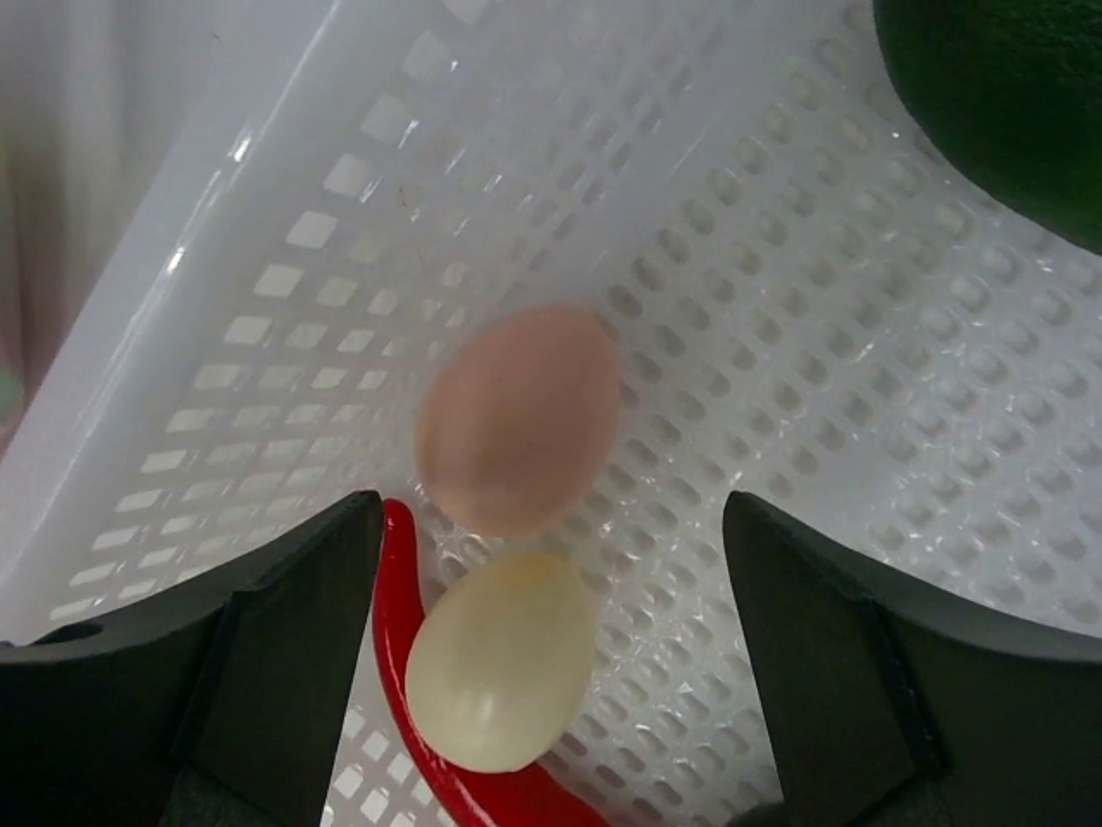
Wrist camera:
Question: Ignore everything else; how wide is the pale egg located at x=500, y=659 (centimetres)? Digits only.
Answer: 4.7

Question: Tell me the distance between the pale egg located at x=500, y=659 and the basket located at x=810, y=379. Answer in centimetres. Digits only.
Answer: 10.7

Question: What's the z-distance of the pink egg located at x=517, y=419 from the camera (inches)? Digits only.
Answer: 6.1

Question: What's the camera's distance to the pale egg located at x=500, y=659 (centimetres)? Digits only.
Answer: 16.7

